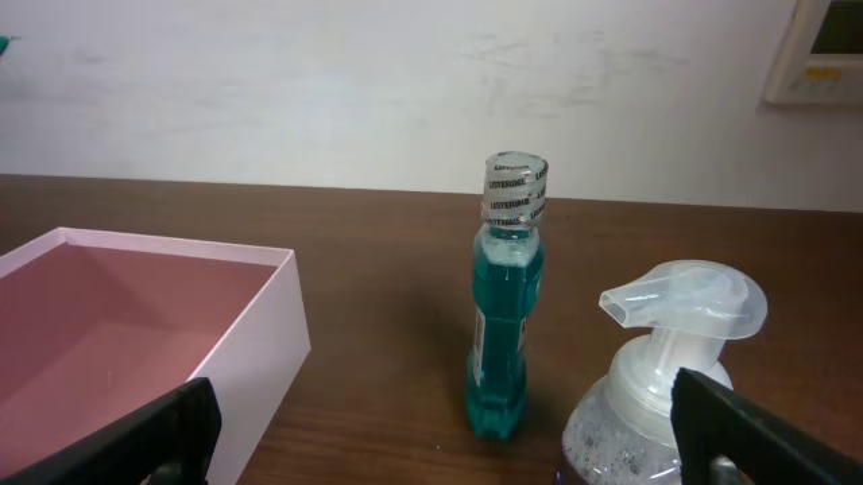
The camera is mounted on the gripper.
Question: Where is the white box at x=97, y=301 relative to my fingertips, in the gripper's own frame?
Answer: 0.276 m left, 0.124 m down and 0.234 m forward

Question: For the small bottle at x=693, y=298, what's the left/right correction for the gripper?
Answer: 0.085 m right

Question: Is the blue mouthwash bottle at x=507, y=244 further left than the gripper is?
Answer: no

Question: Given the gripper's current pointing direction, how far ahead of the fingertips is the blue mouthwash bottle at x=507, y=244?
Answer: 0.125 m

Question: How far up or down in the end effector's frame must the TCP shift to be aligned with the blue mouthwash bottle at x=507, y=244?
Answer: 0.020 m down

